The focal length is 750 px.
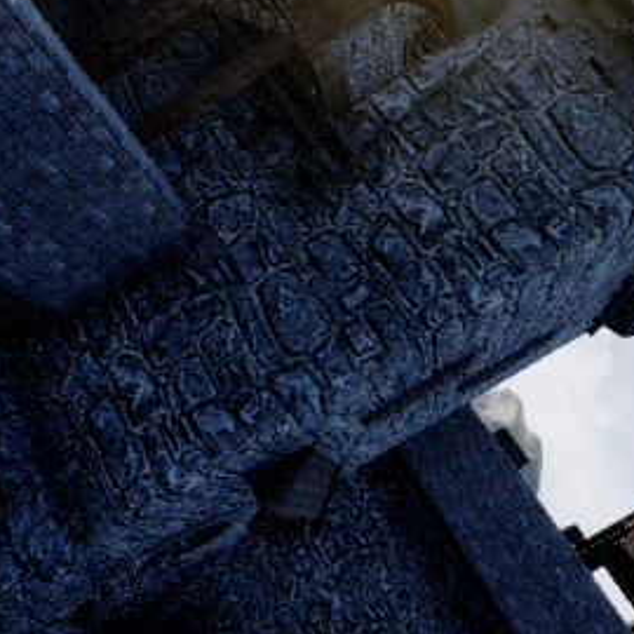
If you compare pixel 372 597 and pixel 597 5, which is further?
pixel 372 597

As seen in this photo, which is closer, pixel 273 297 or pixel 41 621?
pixel 273 297

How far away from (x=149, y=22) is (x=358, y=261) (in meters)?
4.68

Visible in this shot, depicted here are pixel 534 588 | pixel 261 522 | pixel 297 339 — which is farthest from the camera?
pixel 534 588

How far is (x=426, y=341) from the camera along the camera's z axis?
11.2m

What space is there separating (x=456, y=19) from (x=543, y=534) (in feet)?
50.1

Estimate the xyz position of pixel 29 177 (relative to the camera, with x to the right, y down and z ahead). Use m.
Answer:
(-3.26, -1.58, 8.00)

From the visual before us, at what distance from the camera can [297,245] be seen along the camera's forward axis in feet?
37.6

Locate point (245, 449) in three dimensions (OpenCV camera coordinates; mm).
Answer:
(-1093, 1837, 11133)

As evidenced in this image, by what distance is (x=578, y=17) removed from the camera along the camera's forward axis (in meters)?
11.7

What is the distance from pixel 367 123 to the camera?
11573 millimetres

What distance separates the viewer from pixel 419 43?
1938cm

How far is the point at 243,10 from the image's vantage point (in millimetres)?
8946

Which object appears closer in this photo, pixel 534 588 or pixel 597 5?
pixel 597 5

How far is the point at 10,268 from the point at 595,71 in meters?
8.84

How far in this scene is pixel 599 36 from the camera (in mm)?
11620

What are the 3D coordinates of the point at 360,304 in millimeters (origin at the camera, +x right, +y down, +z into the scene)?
(554, -245, 11116)

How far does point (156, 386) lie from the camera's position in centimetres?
1121

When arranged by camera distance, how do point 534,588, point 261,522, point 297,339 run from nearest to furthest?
point 297,339 < point 261,522 < point 534,588

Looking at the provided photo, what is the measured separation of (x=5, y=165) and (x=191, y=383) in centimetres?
464

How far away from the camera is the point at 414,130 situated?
459 inches

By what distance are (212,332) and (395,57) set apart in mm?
11805

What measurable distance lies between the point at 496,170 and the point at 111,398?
6591 millimetres
